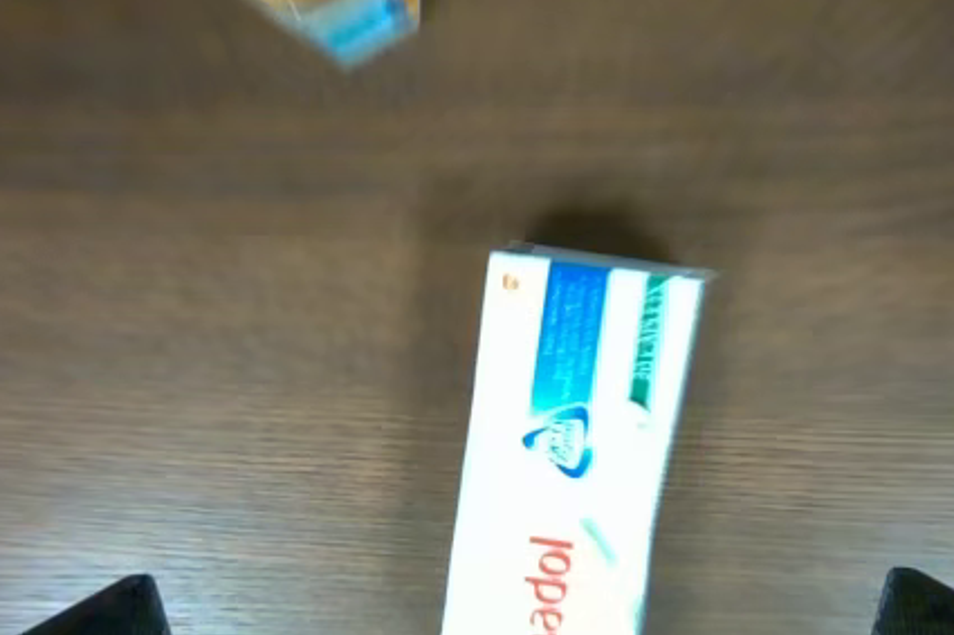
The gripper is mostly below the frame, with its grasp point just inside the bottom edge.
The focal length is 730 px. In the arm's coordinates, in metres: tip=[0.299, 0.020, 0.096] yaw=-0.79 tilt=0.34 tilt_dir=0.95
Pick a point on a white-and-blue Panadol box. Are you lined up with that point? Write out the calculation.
White-and-blue Panadol box: pixel (586, 319)
Where the gripper would land: (543, 455)
Offset right in the picture ≈ 0.010 m
Offset up in the picture ≈ 0.033 m
Picture right, in the arm's axes = (cos(yaw), sin(yaw)) = (cos(-0.79), sin(-0.79)) = (0.704, -0.710)
Picture up, in the arm's axes = (-sin(yaw), cos(yaw)) = (0.710, 0.704)
Move = offset right * picture right + offset up * picture up = 0.010 * (0.704, -0.710) + 0.033 * (0.710, 0.704) = (0.030, 0.016) m
New position = tip + move = (0.299, 0.020) + (0.030, 0.016) = (0.329, 0.036) m
Length of the move = sqrt(0.030^2 + 0.016^2) = 0.034 m
Lined up (within 0.02 m)? 0.034 >= 0.02, so no
